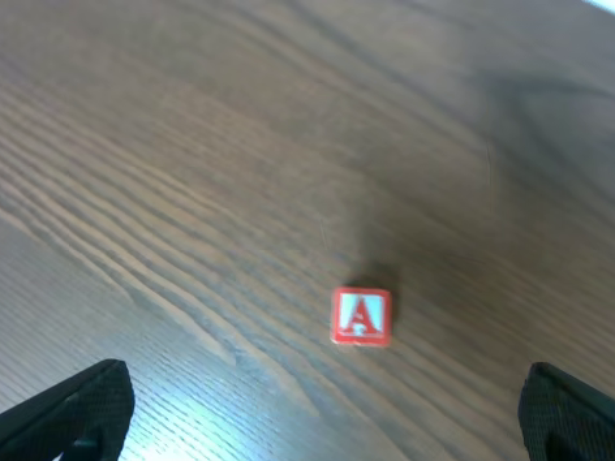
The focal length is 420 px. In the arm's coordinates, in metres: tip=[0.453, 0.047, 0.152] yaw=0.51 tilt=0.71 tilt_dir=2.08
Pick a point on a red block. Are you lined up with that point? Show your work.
Red block: at (361, 319)
Where the gripper would land if lowered straight down: (317, 360)
Gap right in the picture ≈ 0.023 m
Gap up in the picture ≈ 0.023 m
Picture right, in the arm's axes = (cos(yaw), sin(yaw)) = (cos(0.51), sin(0.51)) = (0.873, 0.488)
Picture up, in the arm's axes = (-sin(yaw), cos(yaw)) = (-0.488, 0.873)
Move = gap right * picture right + gap up * picture up = 0.023 * (0.873, 0.488) + 0.023 * (-0.488, 0.873) = (0.009, 0.031) m
Target = tip + move = (0.453, 0.047) + (0.009, 0.031) = (0.462, 0.078) m
Length of the move = sqrt(0.009^2 + 0.031^2) = 0.032 m
Lined up (within 0.02 m)? 0.032 >= 0.02, so no
